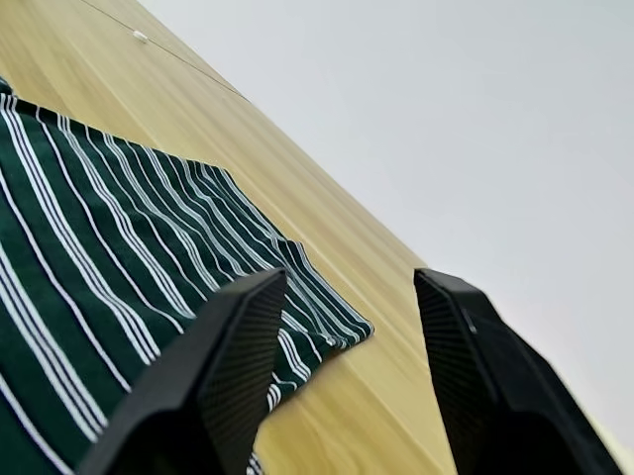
(1) Can you tell how far the shirt @ (90,247) is from the camera? Answer in cm.
Solution: About 17.9 centimetres
(2) The surface at (562,201) is how far from the camera? Answer in cm.
Solution: About 52.1 centimetres
(3) Checking: how far is the surface at (568,109) from my camera right now? Answer in cm.
Solution: About 50.5 centimetres
